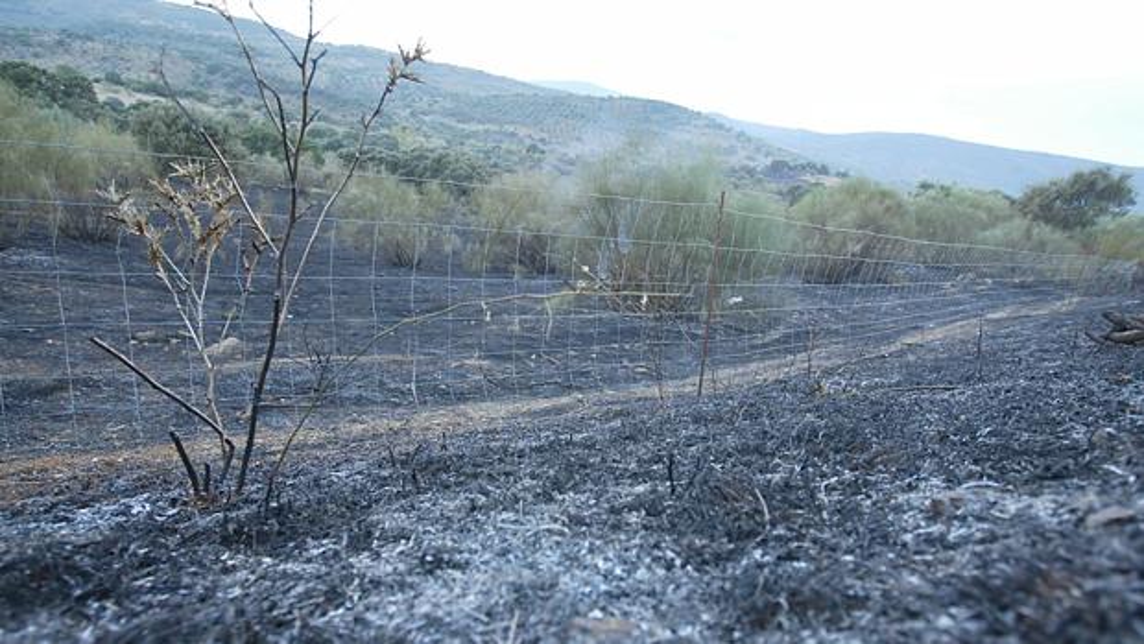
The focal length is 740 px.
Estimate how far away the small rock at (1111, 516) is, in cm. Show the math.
Opposite edges: (1084, 522), (1136, 511)
Actual size ≈ 15.1 cm
Size in pixels = sqrt((1136 - 1084)^2 + (522 - 511)^2) = 53 px
Depth = focal length * actual size / size in pixels = 740 * 15.1 / 53 = 210.8 cm
